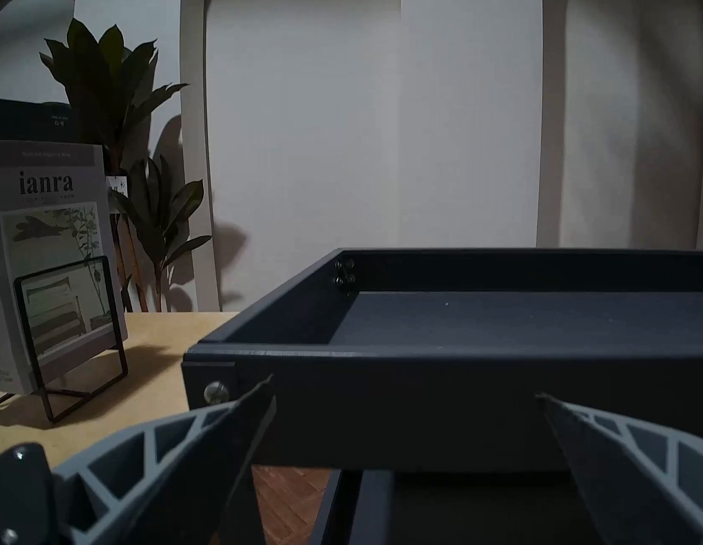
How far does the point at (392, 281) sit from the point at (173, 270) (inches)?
52.5
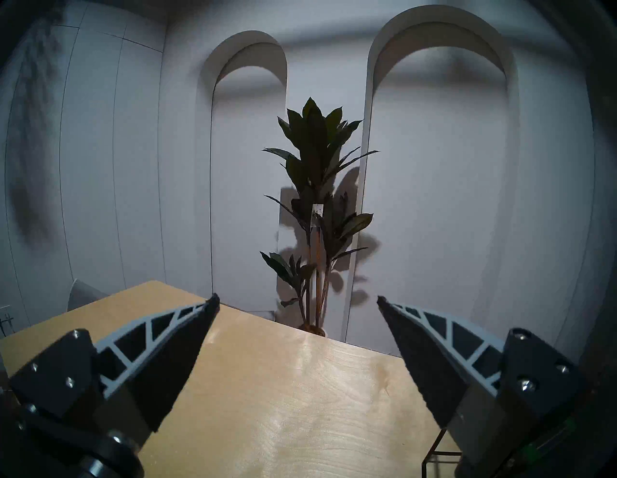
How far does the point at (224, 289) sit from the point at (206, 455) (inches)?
77.5
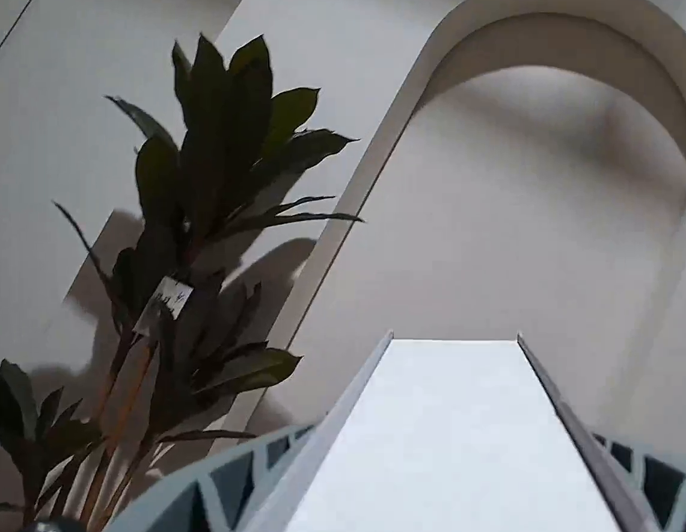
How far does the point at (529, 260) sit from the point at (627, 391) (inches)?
16.5
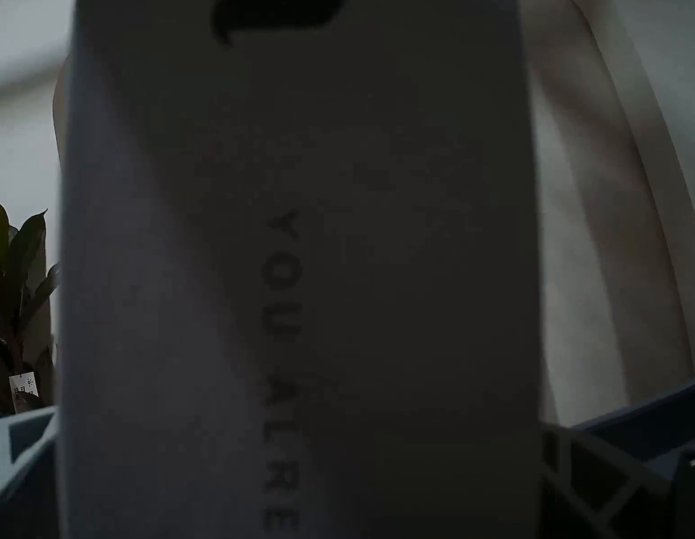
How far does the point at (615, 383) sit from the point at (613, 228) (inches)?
22.7
